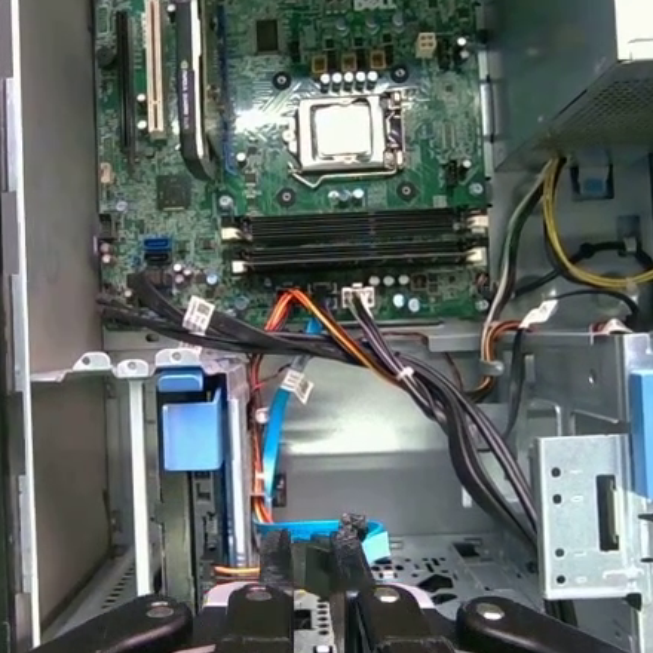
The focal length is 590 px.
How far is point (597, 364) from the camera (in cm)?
24.0
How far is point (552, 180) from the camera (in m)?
0.35
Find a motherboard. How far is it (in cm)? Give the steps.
Position in the image: (291, 135)
Opposite edges: (98, 142), (483, 142)
Apparent span = 483 − 98 = 385 px
Actual span ≈ 24.5 cm
Depth = focal length × actual span / apparent span = 590 × 24.5 / 385 = 37.5 cm
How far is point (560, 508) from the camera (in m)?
0.22
